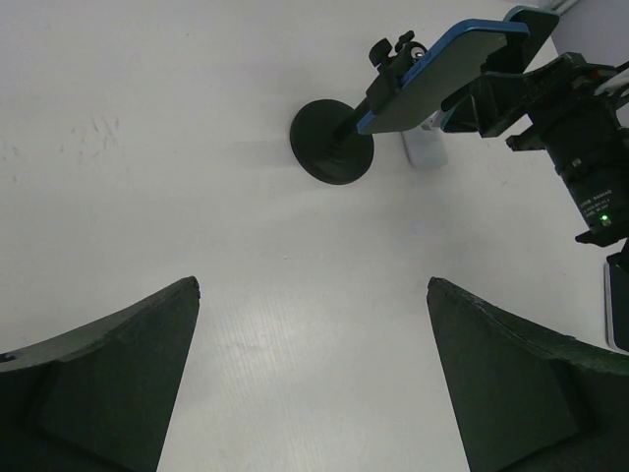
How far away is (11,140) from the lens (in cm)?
35.3

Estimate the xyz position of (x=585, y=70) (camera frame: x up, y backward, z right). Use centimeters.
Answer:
(13.9, -30.8, 21.7)

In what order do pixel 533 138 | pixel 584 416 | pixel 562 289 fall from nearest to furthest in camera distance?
pixel 584 416, pixel 533 138, pixel 562 289

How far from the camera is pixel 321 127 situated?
18.55 inches

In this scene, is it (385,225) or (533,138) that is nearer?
(533,138)

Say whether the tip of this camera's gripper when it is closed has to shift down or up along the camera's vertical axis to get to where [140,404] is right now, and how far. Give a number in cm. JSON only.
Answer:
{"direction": "down", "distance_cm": 2.5}

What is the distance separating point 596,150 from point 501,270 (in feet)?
0.85

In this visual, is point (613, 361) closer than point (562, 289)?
Yes

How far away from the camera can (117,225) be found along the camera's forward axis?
14.59 inches

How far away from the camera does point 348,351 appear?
0.43 meters

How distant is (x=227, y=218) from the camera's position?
414 mm

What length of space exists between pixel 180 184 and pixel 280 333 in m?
0.19

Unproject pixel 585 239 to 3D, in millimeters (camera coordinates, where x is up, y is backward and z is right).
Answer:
(3, -345, 243)

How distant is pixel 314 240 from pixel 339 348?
12.5 centimetres

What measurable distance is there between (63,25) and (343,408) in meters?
0.50

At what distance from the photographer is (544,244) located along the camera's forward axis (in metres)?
0.60

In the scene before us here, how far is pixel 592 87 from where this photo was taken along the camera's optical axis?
12.39 inches

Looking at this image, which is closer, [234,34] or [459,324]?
[459,324]

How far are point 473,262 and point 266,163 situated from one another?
0.31 metres

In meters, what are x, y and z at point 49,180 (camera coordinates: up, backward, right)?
(0.058, -0.357, -0.250)

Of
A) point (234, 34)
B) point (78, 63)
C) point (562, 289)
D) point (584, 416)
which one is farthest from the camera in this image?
point (562, 289)

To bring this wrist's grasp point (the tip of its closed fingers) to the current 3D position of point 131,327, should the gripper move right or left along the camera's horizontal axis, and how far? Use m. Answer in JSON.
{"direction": "left", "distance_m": 0.045}

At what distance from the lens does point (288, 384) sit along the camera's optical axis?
398 mm

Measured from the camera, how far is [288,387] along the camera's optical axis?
1.303ft

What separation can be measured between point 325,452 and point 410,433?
10.7cm

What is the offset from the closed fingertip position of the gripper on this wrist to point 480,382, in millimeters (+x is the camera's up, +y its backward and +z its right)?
(-20, 47, 45)

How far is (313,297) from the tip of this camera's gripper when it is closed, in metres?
0.28
